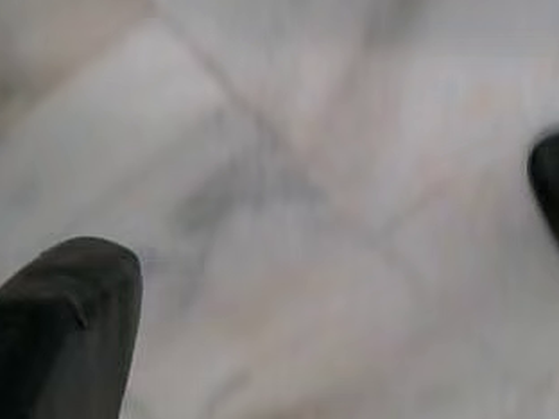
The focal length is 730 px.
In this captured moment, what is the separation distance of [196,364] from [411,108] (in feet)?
1.00

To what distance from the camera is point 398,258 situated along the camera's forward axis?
623mm

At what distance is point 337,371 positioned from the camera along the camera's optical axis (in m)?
0.64

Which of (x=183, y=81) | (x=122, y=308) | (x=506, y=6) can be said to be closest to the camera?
(x=122, y=308)

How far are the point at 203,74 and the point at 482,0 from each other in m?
0.25

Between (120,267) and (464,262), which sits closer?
(120,267)

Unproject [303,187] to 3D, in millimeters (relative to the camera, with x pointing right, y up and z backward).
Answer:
(22, 19, -643)

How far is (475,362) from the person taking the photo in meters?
0.61

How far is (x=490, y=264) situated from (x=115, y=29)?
40.2cm

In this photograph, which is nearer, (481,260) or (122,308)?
(122,308)

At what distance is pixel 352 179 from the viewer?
0.63 m

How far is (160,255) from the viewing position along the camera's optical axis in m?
0.68

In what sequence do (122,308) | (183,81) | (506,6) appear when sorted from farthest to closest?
(183,81) → (506,6) → (122,308)

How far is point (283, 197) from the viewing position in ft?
2.13

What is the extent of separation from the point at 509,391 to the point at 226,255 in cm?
27.5

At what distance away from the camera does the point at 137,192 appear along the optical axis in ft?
2.25

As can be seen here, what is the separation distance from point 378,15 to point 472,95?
0.11m

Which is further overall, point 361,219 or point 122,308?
point 361,219

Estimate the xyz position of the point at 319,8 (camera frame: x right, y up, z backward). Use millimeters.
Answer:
(36, 176, -634)

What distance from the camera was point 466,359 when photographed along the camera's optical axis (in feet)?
2.00

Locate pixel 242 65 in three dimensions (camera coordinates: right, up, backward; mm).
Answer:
(-32, 129, -654)

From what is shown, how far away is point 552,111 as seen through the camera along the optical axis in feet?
1.92

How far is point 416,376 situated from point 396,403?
0.099ft
